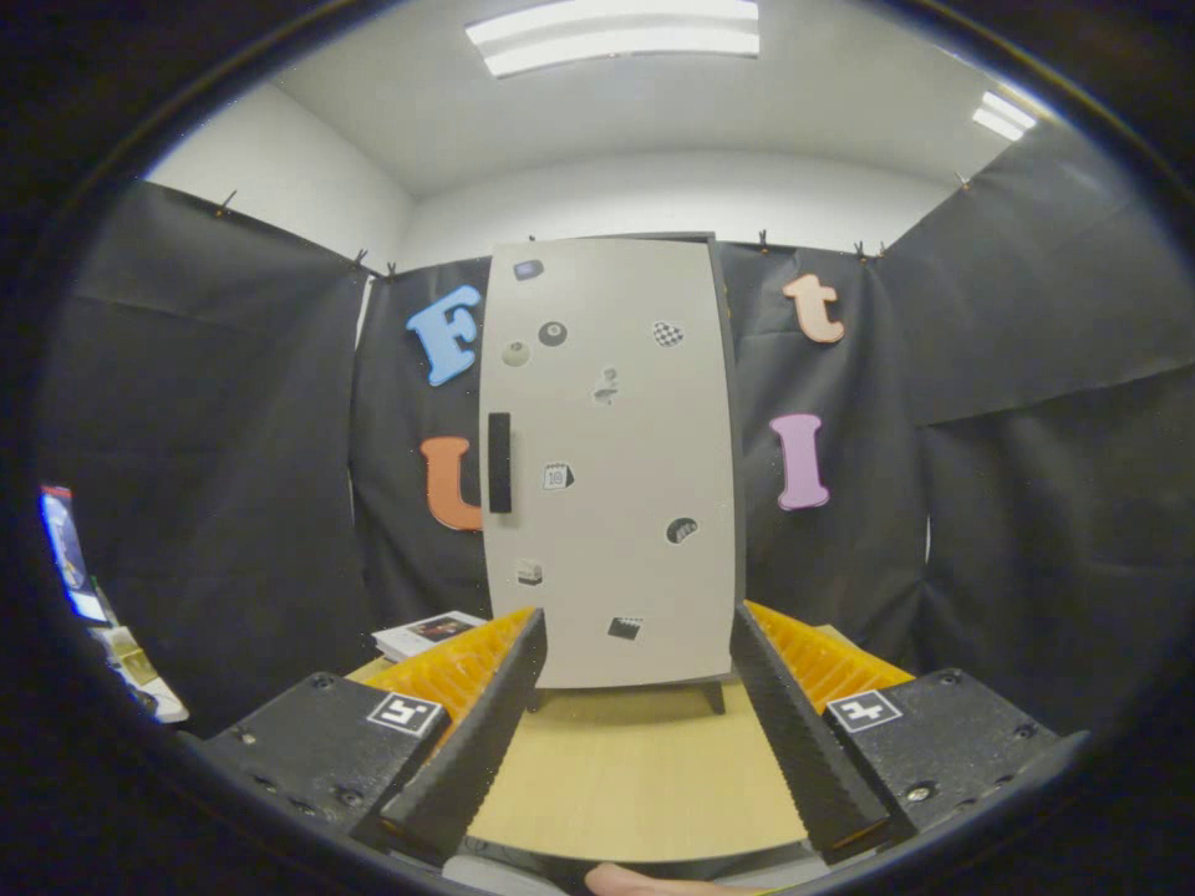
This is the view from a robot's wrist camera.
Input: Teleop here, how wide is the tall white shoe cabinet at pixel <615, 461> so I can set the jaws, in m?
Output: 0.287 m
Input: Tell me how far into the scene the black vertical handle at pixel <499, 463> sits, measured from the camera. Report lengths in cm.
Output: 43.1 cm
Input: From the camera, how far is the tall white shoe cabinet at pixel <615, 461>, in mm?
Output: 438 mm
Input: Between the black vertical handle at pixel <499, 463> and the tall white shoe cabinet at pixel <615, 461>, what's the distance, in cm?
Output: 12.9 cm
